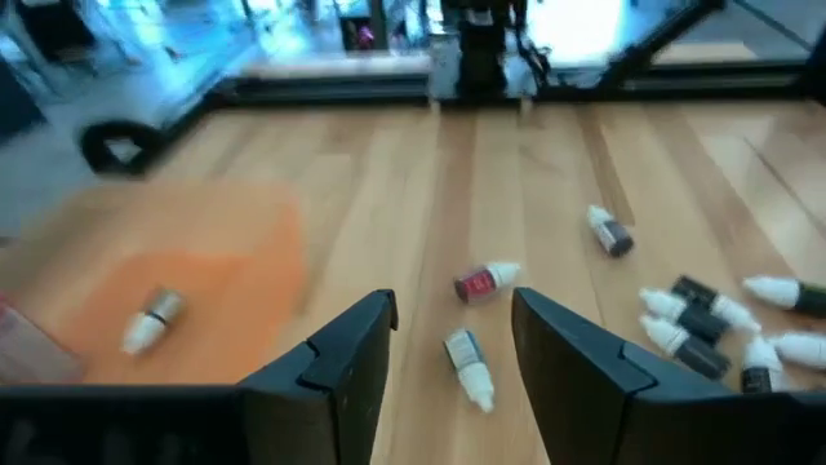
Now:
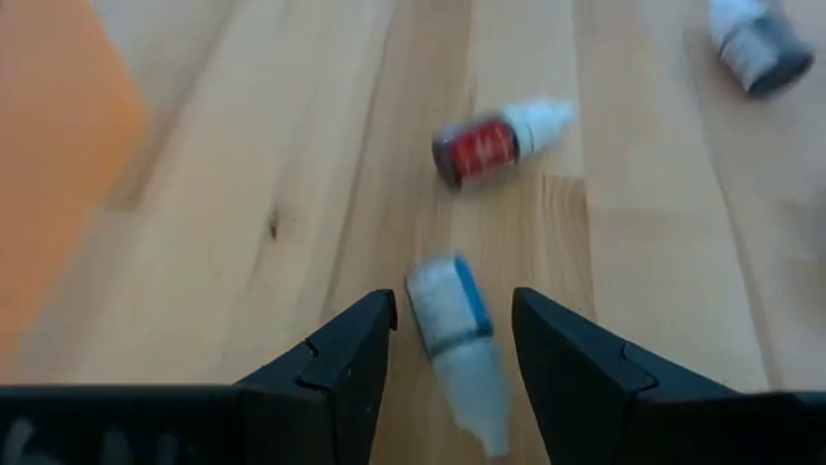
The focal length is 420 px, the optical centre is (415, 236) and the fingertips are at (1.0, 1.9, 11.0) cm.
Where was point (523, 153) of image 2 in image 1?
[497, 286]
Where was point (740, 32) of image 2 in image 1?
[600, 226]
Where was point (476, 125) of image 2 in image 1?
[475, 272]
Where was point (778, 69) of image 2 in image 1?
[617, 244]
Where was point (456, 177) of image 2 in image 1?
[465, 297]
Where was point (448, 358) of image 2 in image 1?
[464, 370]
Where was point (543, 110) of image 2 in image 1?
[507, 266]
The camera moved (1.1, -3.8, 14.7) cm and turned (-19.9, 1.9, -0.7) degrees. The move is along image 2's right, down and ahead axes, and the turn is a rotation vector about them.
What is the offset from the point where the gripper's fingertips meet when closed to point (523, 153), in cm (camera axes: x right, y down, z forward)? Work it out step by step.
Match in image 1: (497, 286)
Lens distortion: small
Corrected for the turn = (497, 286) rotated by (19.9, -1.9, 0.7) degrees = (484, 139)
Shift in x = 484 - 523 = -39 px
Pixels from centre = 484 - 415 = 69 px
Depth = (focal length × move right - pixels from centre × move ahead) / shift = (420 × 1.1 - 69 × 14.7) / (-39) = (462 - 1014.3) / (-39) = -552.3 / (-39) = 14.2 cm
Right of the camera = (x - centre x) × depth / focal length = (523 - 415) × 14.2 / 420 = 3.7 cm
Down from the camera = (y - centre y) × depth / focal length = (153 - 236) × 14.2 / 420 = -2.8 cm
Offset = (right, down, depth) - fingertips = (3.7, -2.8, 14.2) - (1.0, 1.9, 11.0) = (2.7, -4.7, 3.2) cm
If I closed now, would that point be between the fingertips? no
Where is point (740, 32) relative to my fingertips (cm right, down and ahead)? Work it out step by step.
Match in image 1: (600, 226)
Lens distortion: small
Corrected for the turn = (600, 226) rotated by (19.9, -1.9, 0.7) degrees = (597, 76)
Shift in x = 597 - 740 = -143 px
Pixels from centre = 597 - 415 = 182 px
Depth = (focal length × move right - pixels from centre × move ahead) / shift = (420 × 1.1 - 182 × 14.7) / (-143) = (462 - 2675.4) / (-143) = -2213.4 / (-143) = 15.5 cm
Right of the camera ≈ 12.2 cm
Down from the camera ≈ -7.6 cm
Offset = (right, down, depth) - fingertips = (12.2, -7.6, 15.5) - (1.0, 1.9, 11.0) = (11.2, -9.5, 4.5) cm
If I closed now, would that point be between the fingertips? no
